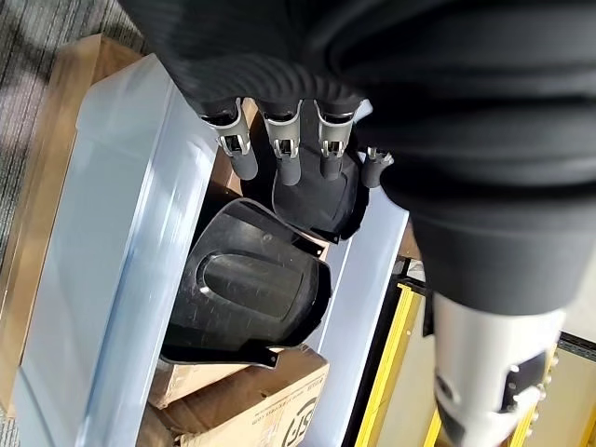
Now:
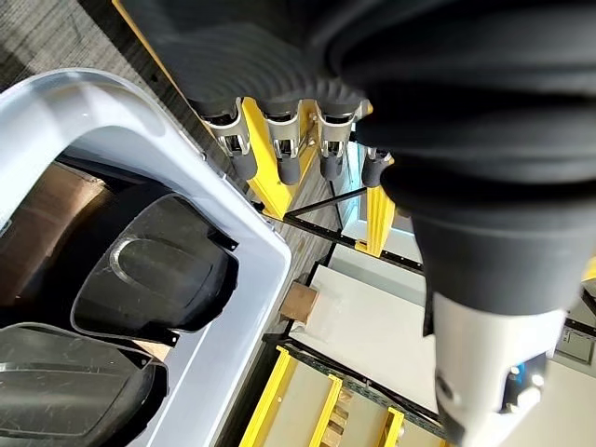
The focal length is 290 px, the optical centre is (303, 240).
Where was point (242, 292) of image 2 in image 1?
[377, 206]
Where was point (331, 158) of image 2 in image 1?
on the gripper
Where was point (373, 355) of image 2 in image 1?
hidden
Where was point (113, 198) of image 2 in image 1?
hidden
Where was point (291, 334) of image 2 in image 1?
[409, 273]
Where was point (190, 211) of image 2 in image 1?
hidden
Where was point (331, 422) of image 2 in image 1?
hidden
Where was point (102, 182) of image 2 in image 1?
hidden
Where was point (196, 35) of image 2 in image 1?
on the gripper
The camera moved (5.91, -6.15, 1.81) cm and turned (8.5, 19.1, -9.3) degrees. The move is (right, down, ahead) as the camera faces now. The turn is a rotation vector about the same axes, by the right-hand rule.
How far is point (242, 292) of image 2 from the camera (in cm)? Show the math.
Match in image 1: (377, 206)
Lens distortion: small
With the camera's turn undone = (377, 206) rotated by (-8.5, -19.1, 9.3) degrees = (280, 254)
Disparity in x = 280 − 242 = 38 px
Pixels from centre = 280 − 303 = -23 px
Depth = (focal length × move right − pixels from centre × move ahead) / disparity = (290 × 5.91 − (-23) × 1.81) / 38 = (1713.9 − (-41.63)) / 38 = 1755.53 / 38 = 46.2 cm
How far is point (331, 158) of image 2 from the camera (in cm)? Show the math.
Match in image 1: it moves with the camera, so can't triangulate
Depth ≈ 17.7 cm
